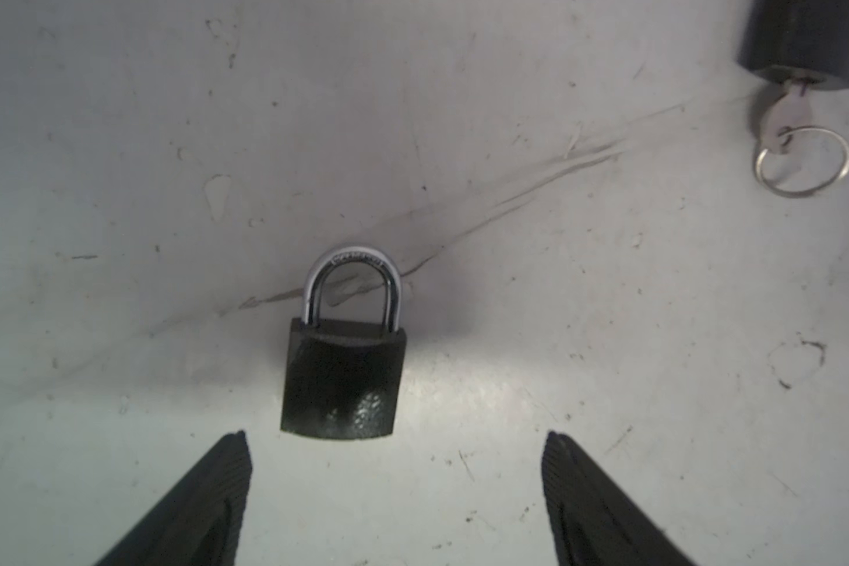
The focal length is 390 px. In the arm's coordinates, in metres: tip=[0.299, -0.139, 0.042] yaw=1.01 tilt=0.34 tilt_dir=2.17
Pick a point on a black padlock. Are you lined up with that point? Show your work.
Black padlock: at (823, 1)
Going straight down, the gripper lands at: (387, 418)
Error right in the picture ≈ 0.117 m
Error up in the picture ≈ 0.107 m
Picture right, in the arm's axes = (cos(yaw), sin(yaw)) = (cos(1.01), sin(1.01)) = (0.532, 0.847)
Picture up, in the arm's axes = (-sin(yaw), cos(yaw)) = (-0.847, 0.532)
Move = error right × picture right + error up × picture up = 0.117 × (0.532, 0.847) + 0.107 × (-0.847, 0.532) = (-0.028, 0.156) m
New position = tip + move = (0.299, -0.139) + (-0.028, 0.156) = (0.271, 0.017) m
Distance to move = √((-0.028)² + 0.156²) = 0.158 m
Lined up (within 0.02 m)? 0.158 ≥ 0.02, so no
